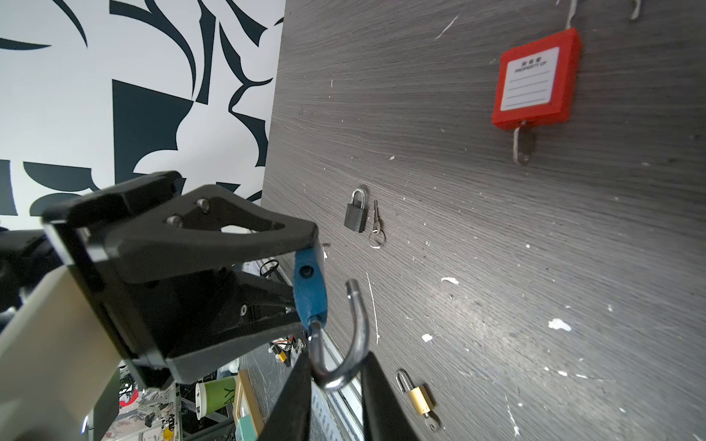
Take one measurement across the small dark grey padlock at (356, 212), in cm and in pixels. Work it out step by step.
Physical size ~ 5.3 cm
Edges: (353, 230), (361, 188)
Size in the image = sqrt((361 - 353)**2 + (230 - 188)**2) = 43 px
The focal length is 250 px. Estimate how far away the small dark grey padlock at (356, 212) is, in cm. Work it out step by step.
Depth = focal length * physical size / size in the image = 250 * 5.3 / 43 = 30.8 cm
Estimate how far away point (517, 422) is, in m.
0.179
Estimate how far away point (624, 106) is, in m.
0.140
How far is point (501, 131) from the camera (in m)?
0.190
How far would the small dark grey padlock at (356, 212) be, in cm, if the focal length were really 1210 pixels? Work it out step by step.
Depth = focal length * physical size / size in the image = 1210 * 5.3 / 43 = 149.1 cm
